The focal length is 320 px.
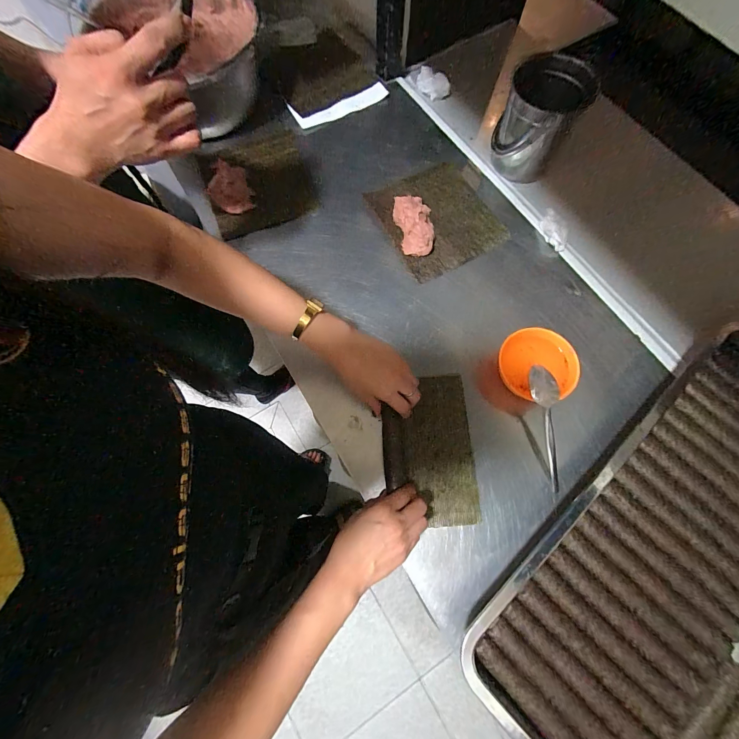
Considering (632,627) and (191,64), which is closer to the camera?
(632,627)

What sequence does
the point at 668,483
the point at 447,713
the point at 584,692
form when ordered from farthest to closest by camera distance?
the point at 447,713, the point at 668,483, the point at 584,692

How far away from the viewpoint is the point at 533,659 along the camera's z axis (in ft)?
1.182

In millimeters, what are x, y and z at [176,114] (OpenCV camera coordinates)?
(-185, -244, 310)

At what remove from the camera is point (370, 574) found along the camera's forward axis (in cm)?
33.9

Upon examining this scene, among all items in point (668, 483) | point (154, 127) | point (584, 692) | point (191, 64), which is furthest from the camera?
point (191, 64)

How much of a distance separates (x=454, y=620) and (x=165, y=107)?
2.057 feet

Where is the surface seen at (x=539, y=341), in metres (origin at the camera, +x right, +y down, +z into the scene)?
(0.239, -0.040, 0.457)

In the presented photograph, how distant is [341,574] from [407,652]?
3.475 ft

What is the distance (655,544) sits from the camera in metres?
0.393

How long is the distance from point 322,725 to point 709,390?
137.2 cm

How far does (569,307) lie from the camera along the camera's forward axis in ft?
1.684

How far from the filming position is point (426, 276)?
1.756 feet

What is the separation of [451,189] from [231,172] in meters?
0.402

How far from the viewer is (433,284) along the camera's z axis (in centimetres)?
53.1

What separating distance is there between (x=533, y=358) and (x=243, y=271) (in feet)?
1.293

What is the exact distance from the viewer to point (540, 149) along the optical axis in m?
0.524

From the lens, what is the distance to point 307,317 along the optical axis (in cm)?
37.2

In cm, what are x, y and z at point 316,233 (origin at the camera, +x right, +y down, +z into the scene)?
(-9.3, -24.0, 57.2)

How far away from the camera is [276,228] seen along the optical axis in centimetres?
58.2

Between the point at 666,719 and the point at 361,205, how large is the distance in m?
0.782

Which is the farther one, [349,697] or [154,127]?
[349,697]

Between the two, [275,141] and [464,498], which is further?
[275,141]
